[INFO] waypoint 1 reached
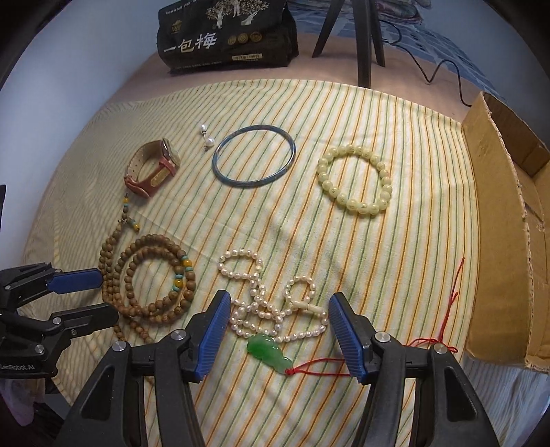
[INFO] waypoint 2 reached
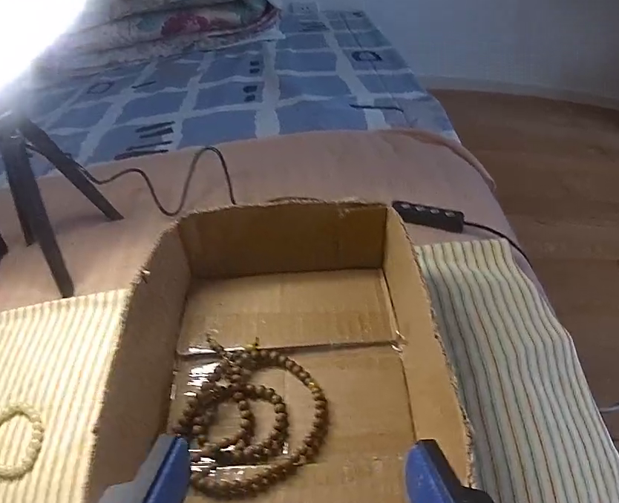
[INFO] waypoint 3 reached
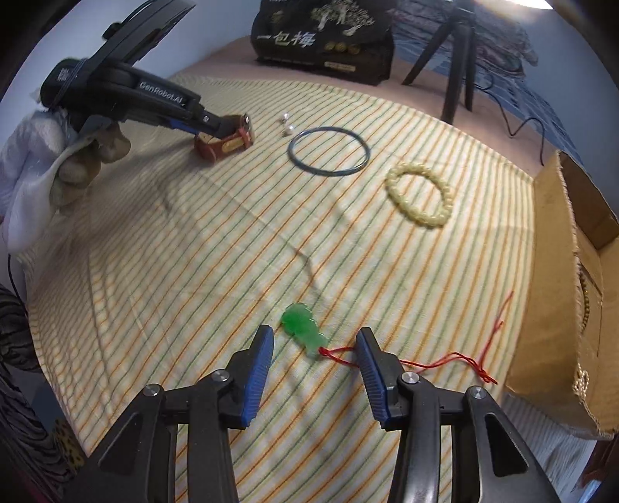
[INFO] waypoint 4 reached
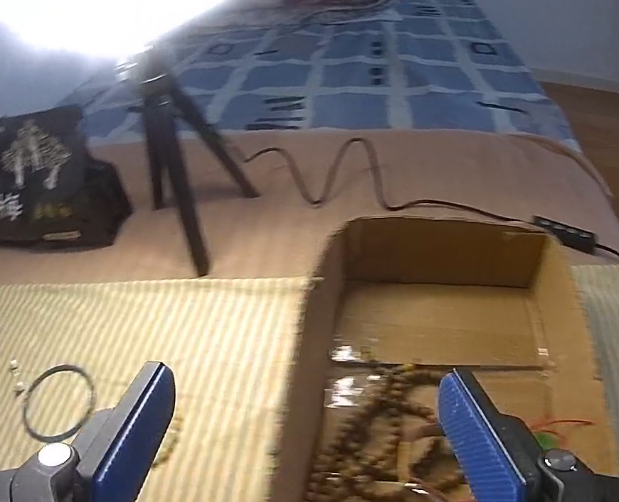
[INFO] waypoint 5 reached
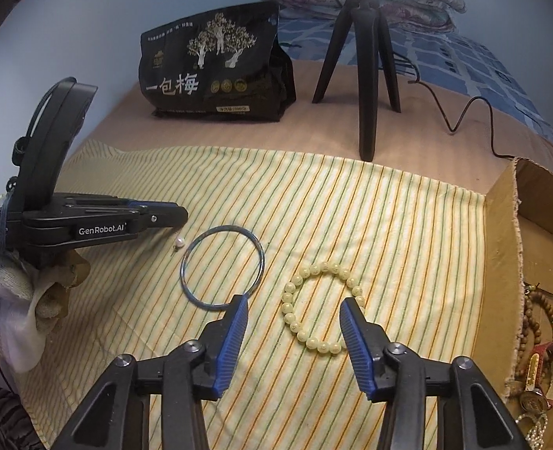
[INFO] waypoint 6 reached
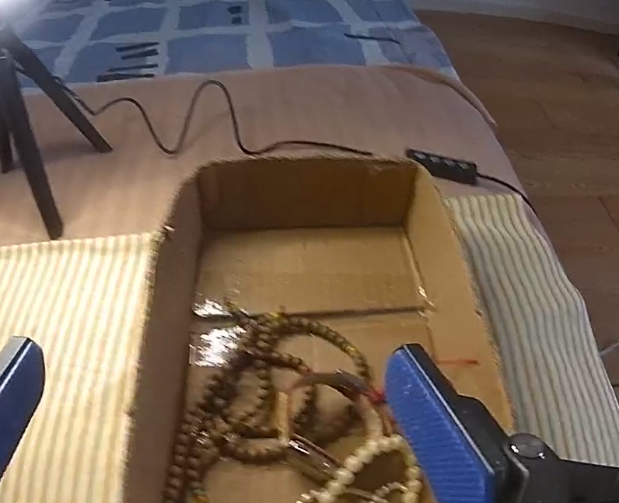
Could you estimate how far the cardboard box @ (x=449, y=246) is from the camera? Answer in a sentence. The cardboard box @ (x=449, y=246) sits about 11.4 inches away.
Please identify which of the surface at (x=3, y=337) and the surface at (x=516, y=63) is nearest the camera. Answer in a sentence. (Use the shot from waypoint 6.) The nearer one is the surface at (x=3, y=337).
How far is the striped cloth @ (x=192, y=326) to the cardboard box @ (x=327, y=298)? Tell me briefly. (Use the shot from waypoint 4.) 4.5 inches
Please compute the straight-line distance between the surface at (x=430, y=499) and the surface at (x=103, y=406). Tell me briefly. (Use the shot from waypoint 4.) Around 9.4 inches, point to point.
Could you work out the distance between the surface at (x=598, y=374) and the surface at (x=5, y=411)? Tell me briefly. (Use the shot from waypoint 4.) Around 17.1 inches, point to point.
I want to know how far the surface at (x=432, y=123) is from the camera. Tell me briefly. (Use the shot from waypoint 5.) Maybe 9.6 inches.
